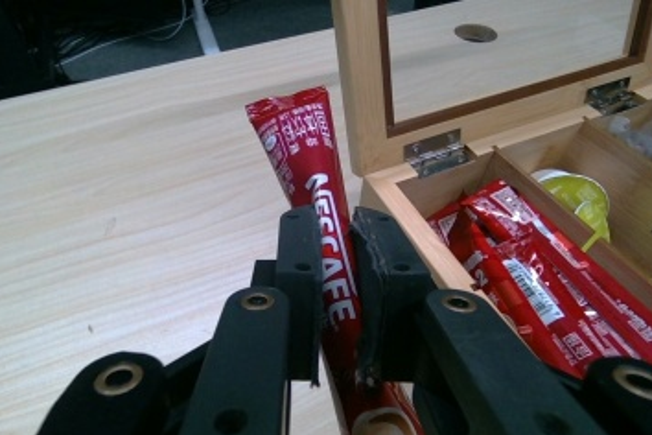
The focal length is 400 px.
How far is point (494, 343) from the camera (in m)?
0.062
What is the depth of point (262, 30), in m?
1.805
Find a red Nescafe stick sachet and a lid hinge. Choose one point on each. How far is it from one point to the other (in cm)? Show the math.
Red Nescafe stick sachet: at (290, 118), depth ≈ 12.2 cm
Lid hinge: at (433, 153), depth ≈ 22.7 cm
Gap in the image plane ≈ 7.9 cm
Depth gap = 22.7 - 12.2 = 10.5 cm
Straight-line distance = sqrt(gap in the image plane^2 + depth gap^2) = sqrt(7.9^2 + 10.5^2) = 13.1 cm
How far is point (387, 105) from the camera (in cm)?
20.7
